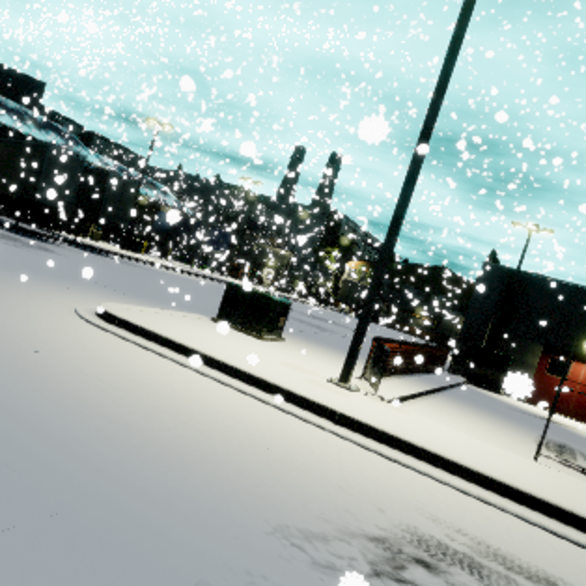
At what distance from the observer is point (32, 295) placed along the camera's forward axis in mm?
11135

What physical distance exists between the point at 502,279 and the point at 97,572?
25.7 metres

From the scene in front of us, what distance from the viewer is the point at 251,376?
9.59 meters

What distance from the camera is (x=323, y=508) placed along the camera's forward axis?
18.3 ft

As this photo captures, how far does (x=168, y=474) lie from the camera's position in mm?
4908

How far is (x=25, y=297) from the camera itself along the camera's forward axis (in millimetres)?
10619

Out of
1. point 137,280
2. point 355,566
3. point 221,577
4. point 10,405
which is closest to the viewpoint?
point 221,577

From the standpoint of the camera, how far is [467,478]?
333 inches

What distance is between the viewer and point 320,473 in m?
6.60

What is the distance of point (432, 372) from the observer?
23132mm

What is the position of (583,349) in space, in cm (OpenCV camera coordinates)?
(1086, 212, 2609)

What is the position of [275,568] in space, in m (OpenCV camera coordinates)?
(-0.15, 1.80, 4.09)

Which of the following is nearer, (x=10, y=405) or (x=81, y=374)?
(x=10, y=405)

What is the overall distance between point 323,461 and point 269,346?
281 inches

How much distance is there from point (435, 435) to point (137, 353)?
4775 millimetres

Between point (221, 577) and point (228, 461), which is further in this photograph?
point (228, 461)

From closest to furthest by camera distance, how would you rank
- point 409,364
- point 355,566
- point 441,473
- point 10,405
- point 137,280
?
point 355,566 → point 10,405 → point 441,473 → point 409,364 → point 137,280

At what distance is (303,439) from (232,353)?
3.50 metres

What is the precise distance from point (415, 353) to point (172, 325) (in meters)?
9.15

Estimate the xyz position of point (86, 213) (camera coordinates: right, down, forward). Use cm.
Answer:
(-1125, -430, 3086)

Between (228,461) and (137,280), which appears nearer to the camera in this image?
(228,461)

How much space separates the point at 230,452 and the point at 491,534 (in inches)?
110

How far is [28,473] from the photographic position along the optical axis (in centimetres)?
394
